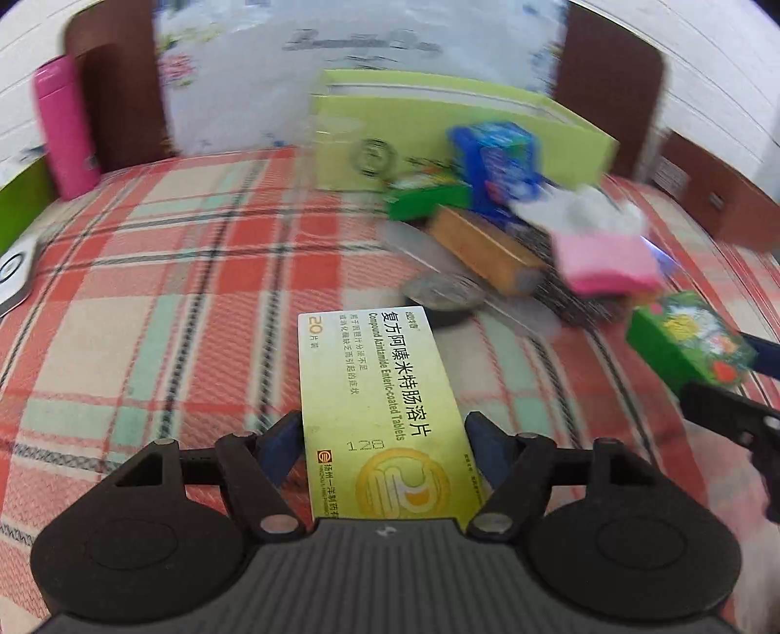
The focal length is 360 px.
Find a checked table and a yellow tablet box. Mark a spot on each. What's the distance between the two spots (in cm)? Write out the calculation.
Checked table: pixel (146, 317), depth: about 19.2 cm
Yellow tablet box: pixel (380, 414), depth: about 13.1 cm
Offset in the image plane: about 15.3 cm
Depth offset = 19.2 - 13.1 = 6.1 cm
Total distance = sqrt(offset in the image plane^2 + depth offset^2) = sqrt(15.3^2 + 6.1^2) = 16.5 cm
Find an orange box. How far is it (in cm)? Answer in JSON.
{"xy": [483, 248], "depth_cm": 20.8}
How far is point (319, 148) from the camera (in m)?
0.260
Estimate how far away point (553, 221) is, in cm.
22.4
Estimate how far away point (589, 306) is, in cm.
19.4
